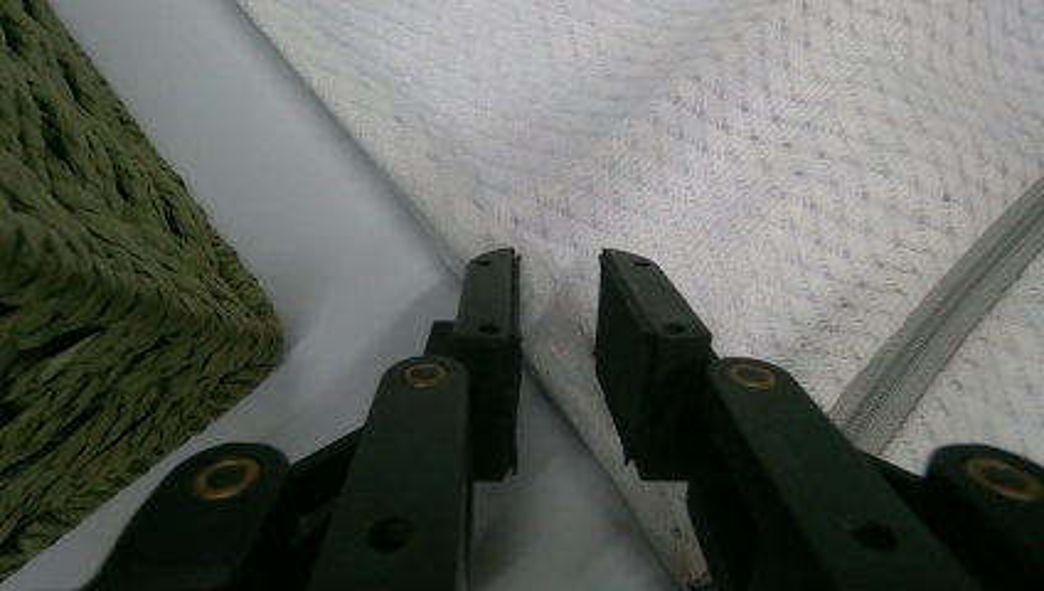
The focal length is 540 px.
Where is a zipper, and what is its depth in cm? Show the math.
Location: (882, 395)
Edges: (928, 296), (970, 329)
Apparent size = sqrt((970 - 928)**2 + (329 - 296)**2) = 53 px
Physical size ~ 1.1 cm
Depth = focal length * physical size / apparent size = 540 * 1.1 / 53 = 11.2 cm
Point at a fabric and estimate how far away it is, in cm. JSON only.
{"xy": [784, 144], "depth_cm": 12.7}
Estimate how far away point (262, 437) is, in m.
0.104
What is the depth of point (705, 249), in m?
0.112
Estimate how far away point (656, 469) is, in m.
0.076
